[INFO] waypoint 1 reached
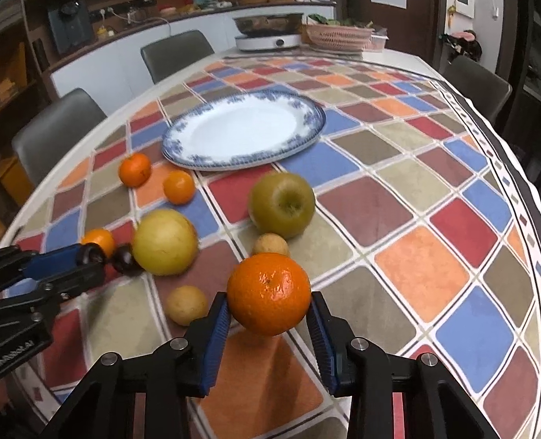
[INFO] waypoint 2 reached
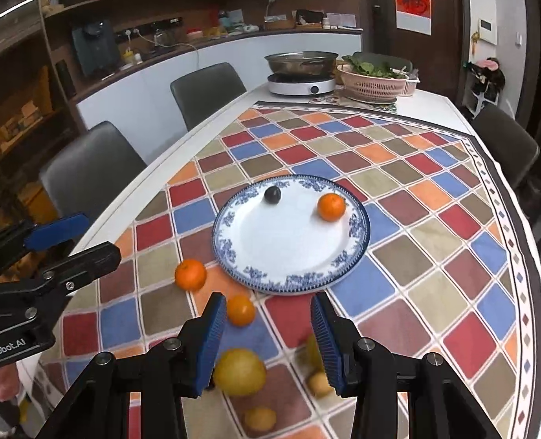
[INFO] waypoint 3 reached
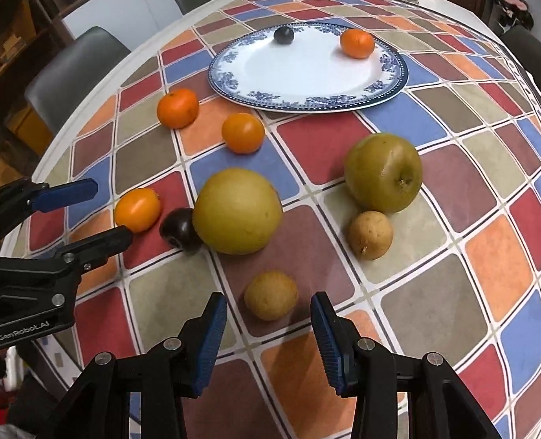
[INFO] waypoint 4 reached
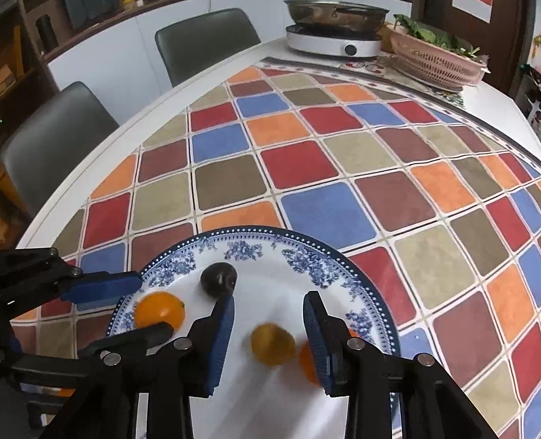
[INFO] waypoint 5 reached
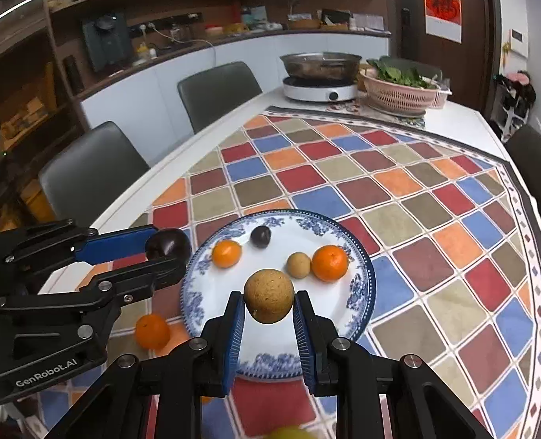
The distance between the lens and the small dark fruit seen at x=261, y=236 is 29.3 cm.
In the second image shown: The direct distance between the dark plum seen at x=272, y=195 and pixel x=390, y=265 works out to 19.9 cm.
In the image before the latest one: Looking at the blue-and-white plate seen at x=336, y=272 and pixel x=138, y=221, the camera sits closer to the blue-and-white plate seen at x=336, y=272.
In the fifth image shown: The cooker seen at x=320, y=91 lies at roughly 61.7 cm from the camera.
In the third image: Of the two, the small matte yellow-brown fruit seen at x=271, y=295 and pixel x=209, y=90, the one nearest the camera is the small matte yellow-brown fruit seen at x=271, y=295.
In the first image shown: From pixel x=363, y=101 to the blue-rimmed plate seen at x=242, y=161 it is 26.5 cm.
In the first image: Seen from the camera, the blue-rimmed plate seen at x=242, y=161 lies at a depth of 23.3 cm.
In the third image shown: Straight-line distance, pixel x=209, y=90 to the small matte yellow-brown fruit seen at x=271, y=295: 22.2 cm.
